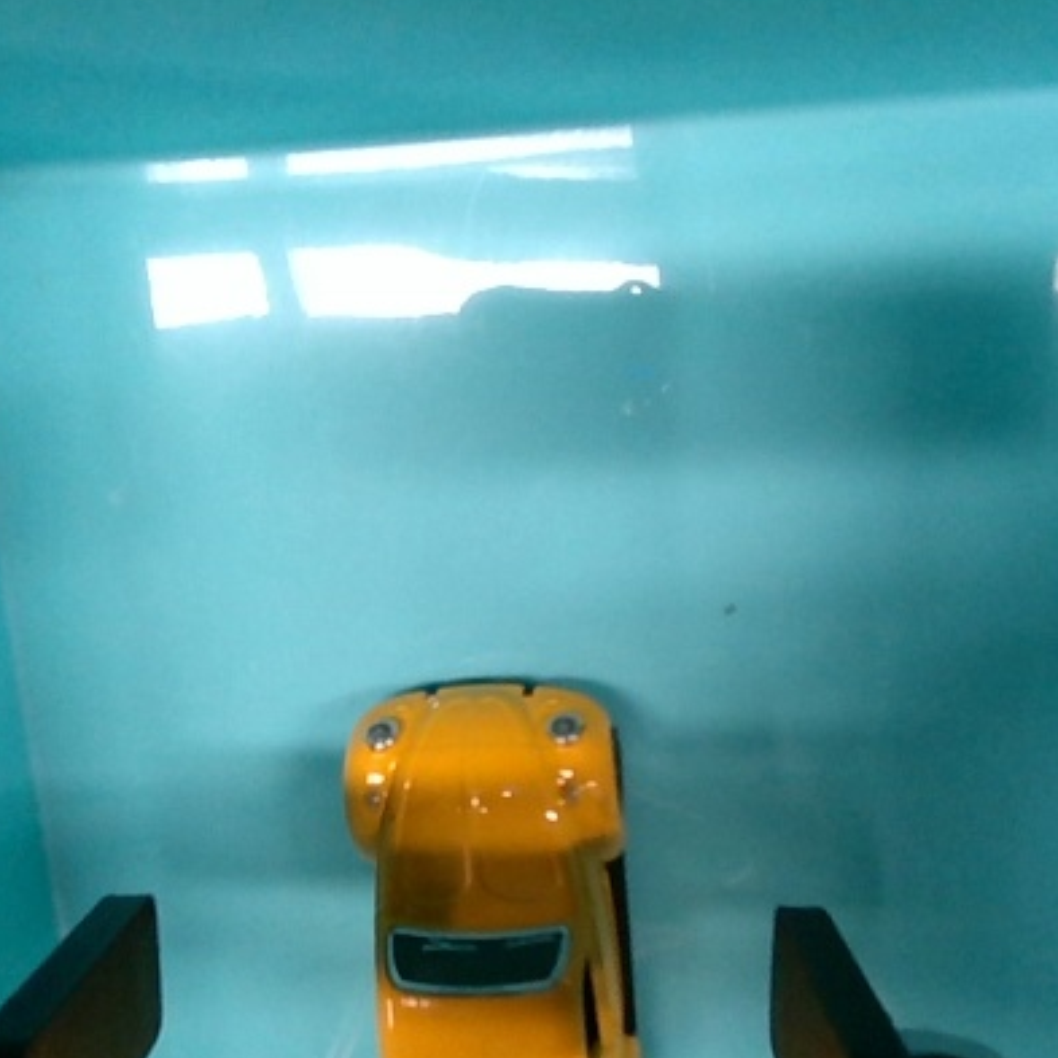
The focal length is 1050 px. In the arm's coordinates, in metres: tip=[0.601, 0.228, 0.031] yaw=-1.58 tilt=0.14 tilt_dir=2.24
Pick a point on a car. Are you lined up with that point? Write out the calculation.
Car: at (491, 967)
Going straight down, the gripper lands at: (468, 966)
Gap right in the image ~ 0.004 m
Gap up in the image ~ 0.000 m
Image right, in the arm's axes = (cos(yaw), sin(yaw)) = (cos(-1.58), sin(-1.58)) = (-0.009, -1.000)
Image up, in the arm's axes = (-sin(yaw), cos(yaw)) = (1.000, -0.009)
Move = gap right * image right + gap up * image up = 0.004 * (-0.009, -1.000) + 0.000 * (1.000, -0.009) = (0.000, -0.004) m
Goal = tip + move = (0.601, 0.228) + (0.000, -0.004) = (0.601, 0.224) m
Distance to move = sqrt(0.000**2 + (-0.004)**2) = 0.004 m
Lined up (within 0.02 m)? 0.004 < 0.02, so yes
